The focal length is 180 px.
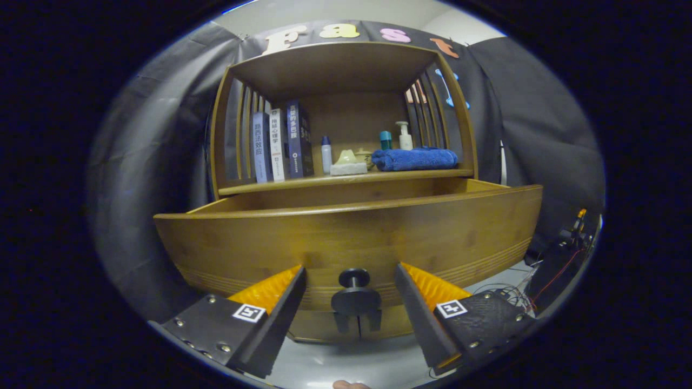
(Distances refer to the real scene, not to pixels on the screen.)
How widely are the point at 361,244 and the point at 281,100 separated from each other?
713 millimetres

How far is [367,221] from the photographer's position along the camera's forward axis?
0.132m

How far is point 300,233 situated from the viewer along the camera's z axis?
5.24 inches

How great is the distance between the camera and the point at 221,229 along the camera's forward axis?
0.430ft

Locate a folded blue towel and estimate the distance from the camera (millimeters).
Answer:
(415, 159), 335 millimeters

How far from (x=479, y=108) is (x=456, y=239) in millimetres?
990

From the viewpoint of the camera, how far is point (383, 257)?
5.52 inches

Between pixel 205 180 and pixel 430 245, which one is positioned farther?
pixel 205 180

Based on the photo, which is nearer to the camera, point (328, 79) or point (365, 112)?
point (328, 79)

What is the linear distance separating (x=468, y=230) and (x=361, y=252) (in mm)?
105

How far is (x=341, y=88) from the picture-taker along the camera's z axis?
0.530 meters

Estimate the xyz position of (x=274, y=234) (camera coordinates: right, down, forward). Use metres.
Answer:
(-0.062, 0.030, 0.133)

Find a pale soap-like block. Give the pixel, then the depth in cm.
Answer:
(348,167), 31.6 cm

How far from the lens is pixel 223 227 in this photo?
0.131 m

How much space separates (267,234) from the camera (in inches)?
5.23

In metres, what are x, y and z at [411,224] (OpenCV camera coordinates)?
(0.049, 0.021, 0.134)

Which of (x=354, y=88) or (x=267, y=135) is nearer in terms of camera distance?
(x=267, y=135)

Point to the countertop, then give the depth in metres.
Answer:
[325, 183], 0.289 metres

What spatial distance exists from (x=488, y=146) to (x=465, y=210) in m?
0.926

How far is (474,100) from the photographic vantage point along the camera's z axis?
2.026ft

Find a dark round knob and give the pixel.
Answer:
(353, 279)
